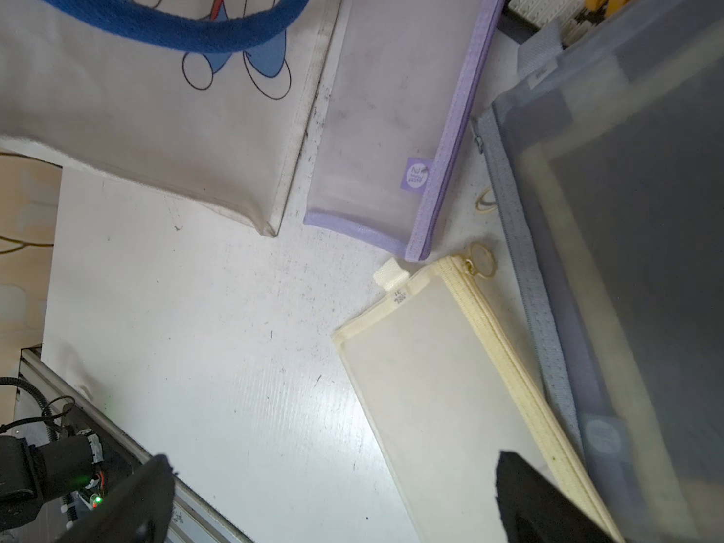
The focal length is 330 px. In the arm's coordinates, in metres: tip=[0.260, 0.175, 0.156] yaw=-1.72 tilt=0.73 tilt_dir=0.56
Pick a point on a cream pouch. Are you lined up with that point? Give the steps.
Cream pouch: pixel (436, 386)
Where the gripper would land, going straight down: (440, 382)
Gap right in the picture ≈ -0.004 m
Gap up in the picture ≈ -0.003 m
Picture right, in the arm's axes = (cos(yaw), sin(yaw)) = (cos(-1.72), sin(-1.72)) = (-0.149, -0.989)
Picture up, in the arm's axes = (-sin(yaw), cos(yaw)) = (0.989, -0.149)
Move = gap right · picture right + gap up · picture up = -0.004 · (-0.149, -0.989) + (-0.003) · (0.989, -0.149) = (-0.002, 0.004) m
Goal = tip + move = (0.260, 0.175) + (-0.002, 0.004) = (0.258, 0.179) m
Length of the move = √((-0.002)² + 0.004²) = 0.004 m
Lined up (within 0.02 m)? 0.004 < 0.02, so yes
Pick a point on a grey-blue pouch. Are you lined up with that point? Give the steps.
Grey-blue pouch: pixel (663, 254)
Where the gripper would land, going straight down: (440, 382)
Gap right in the picture ≈ 0.102 m
Gap up in the picture ≈ 0.068 m
Picture right, in the arm's axes = (cos(yaw), sin(yaw)) = (cos(-1.72), sin(-1.72)) = (-0.149, -0.989)
Picture up, in the arm's axes = (-sin(yaw), cos(yaw)) = (0.989, -0.149)
Move = gap right · picture right + gap up · picture up = 0.102 · (-0.149, -0.989) + 0.068 · (0.989, -0.149) = (0.052, -0.111) m
Goal = tip + move = (0.260, 0.175) + (0.052, -0.111) = (0.312, 0.064) m
Length of the move = √(0.052² + (-0.111)²) = 0.123 m
Lined up (within 0.02 m)? 0.123 ≥ 0.02, so no
